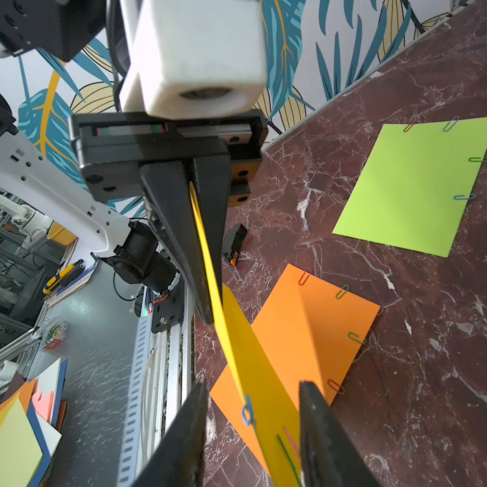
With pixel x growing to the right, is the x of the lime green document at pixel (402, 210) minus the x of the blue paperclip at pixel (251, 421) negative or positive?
positive
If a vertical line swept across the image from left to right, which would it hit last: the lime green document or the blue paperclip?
the lime green document
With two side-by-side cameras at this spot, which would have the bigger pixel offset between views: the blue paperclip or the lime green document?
the blue paperclip
